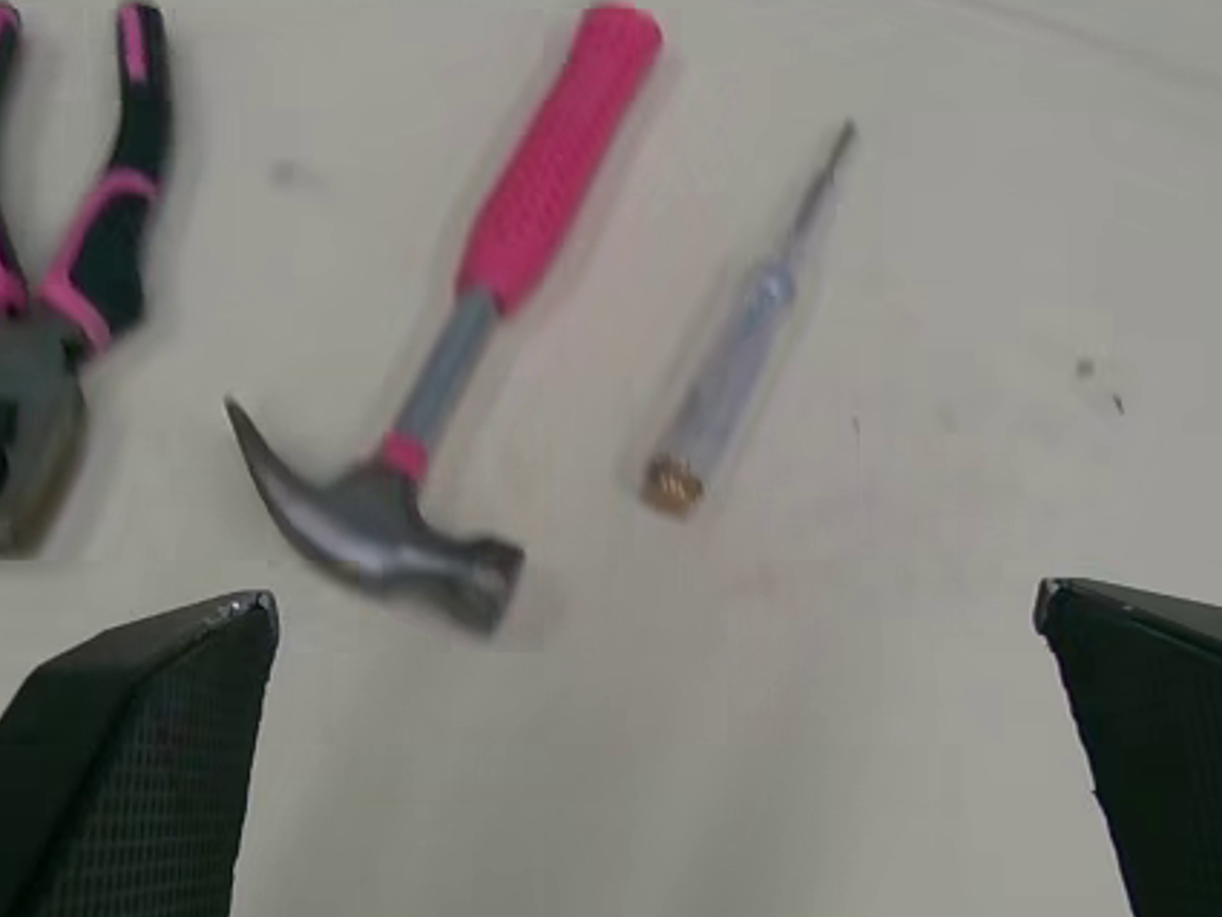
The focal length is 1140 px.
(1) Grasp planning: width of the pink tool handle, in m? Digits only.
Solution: 0.019
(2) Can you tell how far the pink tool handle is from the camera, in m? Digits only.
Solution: 0.274
